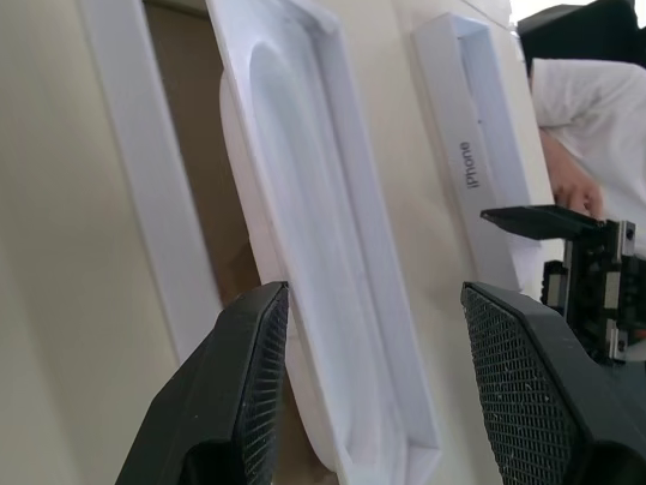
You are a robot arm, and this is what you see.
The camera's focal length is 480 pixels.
distance camera to the white shirt seen at (621, 120) - 86.9 cm
camera range to the spot at (466, 10) - 42.8 cm
camera-to-spot at (367, 228) distance - 19.5 cm
the spot at (590, 221) camera distance - 25.2 cm
sensor-to-spot at (617, 155) distance - 86.8 cm
camera-nearest of the spot at (400, 118) and the spot at (507, 413) - the spot at (507, 413)
